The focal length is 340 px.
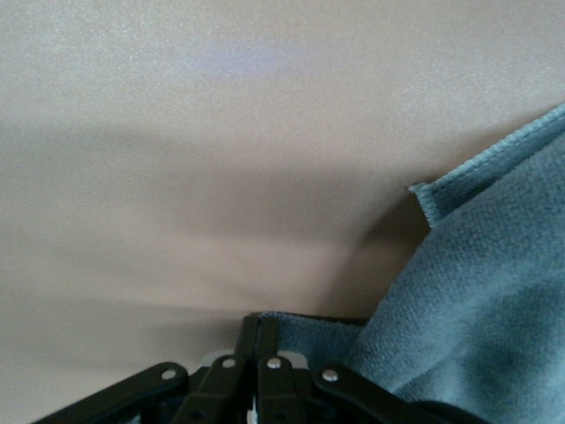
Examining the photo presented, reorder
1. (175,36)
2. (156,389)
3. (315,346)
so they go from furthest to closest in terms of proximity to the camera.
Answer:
1. (315,346)
2. (175,36)
3. (156,389)

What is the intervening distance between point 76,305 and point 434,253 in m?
0.156

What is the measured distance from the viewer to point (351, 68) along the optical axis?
0.136 metres

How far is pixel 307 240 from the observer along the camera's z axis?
15.2 centimetres

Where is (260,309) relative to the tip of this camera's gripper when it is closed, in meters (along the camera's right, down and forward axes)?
(0.000, -0.015, -0.005)

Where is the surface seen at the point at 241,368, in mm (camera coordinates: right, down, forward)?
(-15, 52, 115)

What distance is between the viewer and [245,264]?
0.153 m

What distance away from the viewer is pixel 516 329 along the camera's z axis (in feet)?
0.476

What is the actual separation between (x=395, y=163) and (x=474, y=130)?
36mm

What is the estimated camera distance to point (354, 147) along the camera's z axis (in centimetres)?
14.4

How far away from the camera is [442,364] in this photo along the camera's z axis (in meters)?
0.154

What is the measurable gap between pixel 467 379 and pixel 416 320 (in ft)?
0.197

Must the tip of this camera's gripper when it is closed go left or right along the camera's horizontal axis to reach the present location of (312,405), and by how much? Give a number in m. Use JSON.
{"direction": "right", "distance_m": 0.020}

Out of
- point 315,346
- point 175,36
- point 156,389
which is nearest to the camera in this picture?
point 156,389

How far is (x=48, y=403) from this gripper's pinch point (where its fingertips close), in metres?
0.109

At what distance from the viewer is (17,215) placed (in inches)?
5.57

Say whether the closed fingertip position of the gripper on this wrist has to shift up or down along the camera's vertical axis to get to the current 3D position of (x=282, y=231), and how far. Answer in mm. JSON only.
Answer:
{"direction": "up", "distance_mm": 52}

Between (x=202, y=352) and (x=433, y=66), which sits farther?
(x=202, y=352)

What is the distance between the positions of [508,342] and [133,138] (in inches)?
7.13

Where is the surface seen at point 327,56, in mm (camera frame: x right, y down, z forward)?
(17, -62, 134)

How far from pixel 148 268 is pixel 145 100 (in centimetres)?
7.1

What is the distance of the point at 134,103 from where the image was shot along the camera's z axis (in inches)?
5.27

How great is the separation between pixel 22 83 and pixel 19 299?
9.2 centimetres

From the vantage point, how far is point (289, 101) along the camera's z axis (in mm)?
137

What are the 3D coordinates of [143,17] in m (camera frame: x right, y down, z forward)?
(-0.053, -0.073, 0.126)

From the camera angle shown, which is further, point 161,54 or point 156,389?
point 161,54

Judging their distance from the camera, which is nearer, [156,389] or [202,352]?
[156,389]
